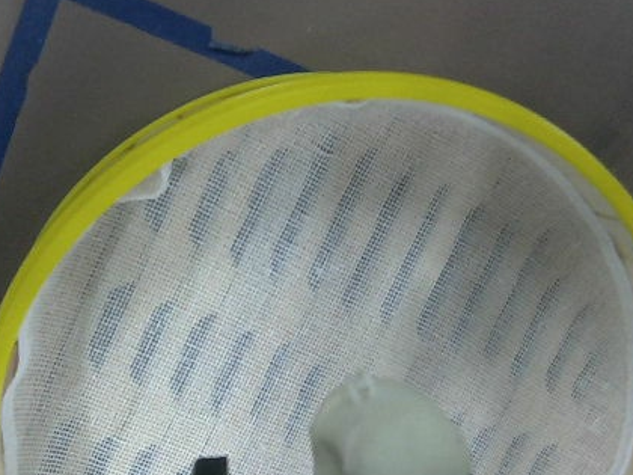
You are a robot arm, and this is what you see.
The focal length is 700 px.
**In this picture, how far from the camera is pixel (x=55, y=205)?
(A) 0.464m
(B) 0.236m**
(B) 0.236m

**how far is pixel (x=312, y=239) from pixel (x=82, y=11) in real life
(A) 0.108m
(B) 0.049m**
(A) 0.108m

**i need the depth for pixel (x=82, y=11)
(A) 0.354m
(B) 0.228m**
(B) 0.228m

